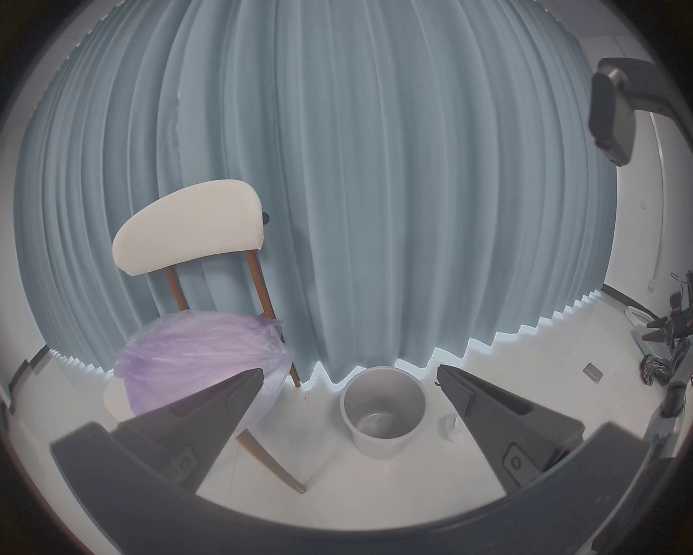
### Distance, the surface at (374, 433) to the surface at (290, 258) in millimetres?
623 mm

### Estimate the distance that separates the surface at (290, 113) and the surface at (211, 162). [millimetres]
254 mm

### Depth-wise, which is further back, the surface at (374, 433) or the surface at (442, 151)?
The surface at (374, 433)

### In this photo, does the surface at (290, 113) lie less than 200 mm from the point the shot was taken from? Reply YES or NO.
NO

### Identify whichever of the surface at (461, 355) and the surface at (295, 192) lies farther from the camera.
The surface at (461, 355)

